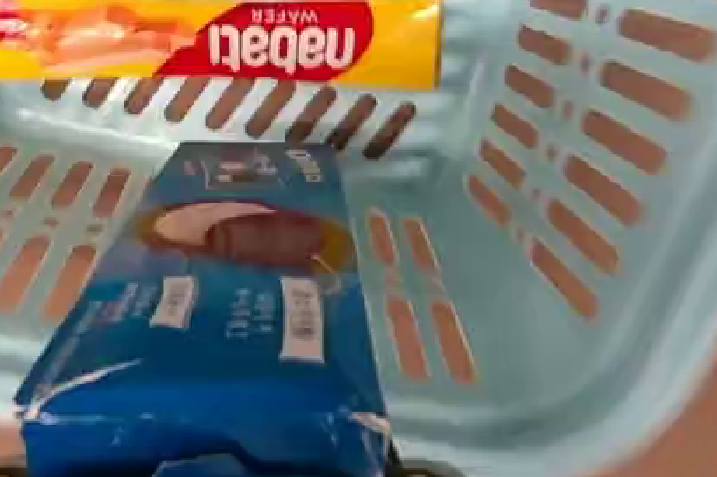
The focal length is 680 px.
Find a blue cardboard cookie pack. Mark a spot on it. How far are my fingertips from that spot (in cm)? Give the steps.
Where the fingertips would meet: at (231, 418), depth ≈ 15.6 cm
Blue cardboard cookie pack: at (203, 406), depth ≈ 10.0 cm
Ahead = object depth - fingertip depth = 10.0 - 15.6 = -5.6 cm
Right of the fingertips ≈ -0.1 cm
Down from the fingertips ≈ -2.0 cm
Straight-line distance = √(ahead² + right² + down²) = √((-5.6)² + (-0.1)² + (-2.0)²) = 5.9 cm
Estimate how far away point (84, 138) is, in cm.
36.4
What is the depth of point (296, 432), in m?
0.100
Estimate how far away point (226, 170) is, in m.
0.212
